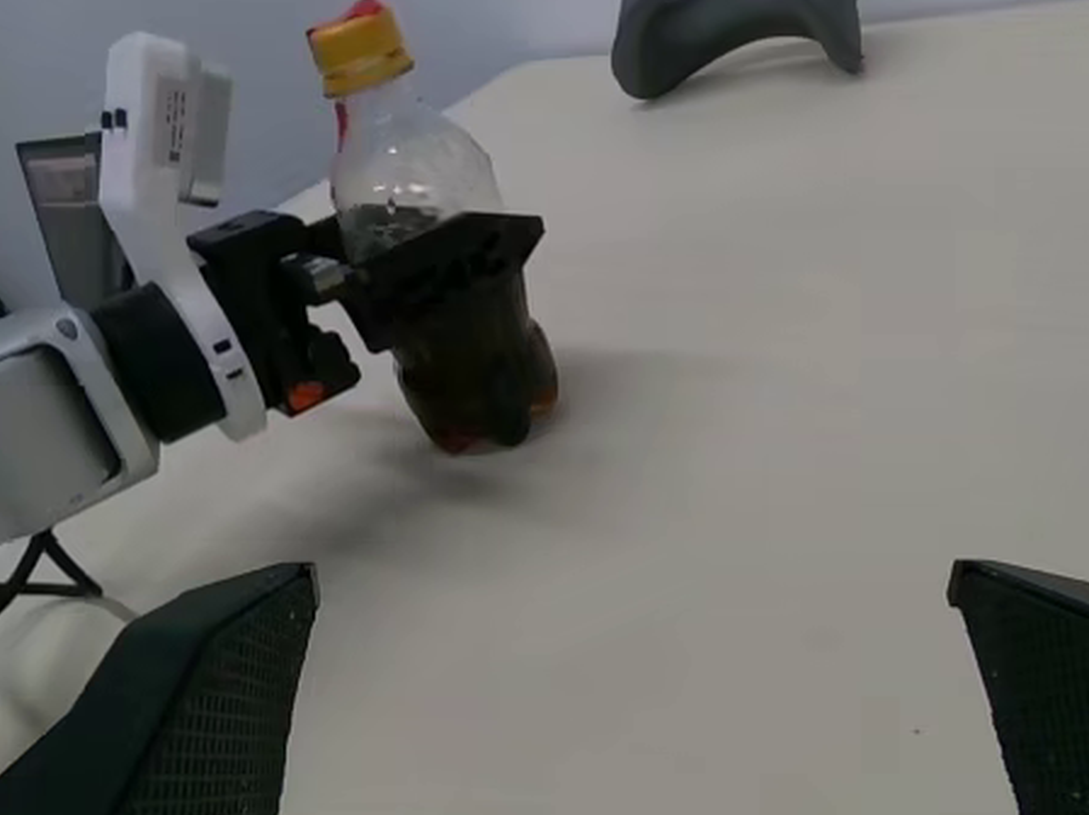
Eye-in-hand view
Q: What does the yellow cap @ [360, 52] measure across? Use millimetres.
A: roughly 29 millimetres
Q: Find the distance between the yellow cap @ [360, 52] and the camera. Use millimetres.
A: roughly 304 millimetres
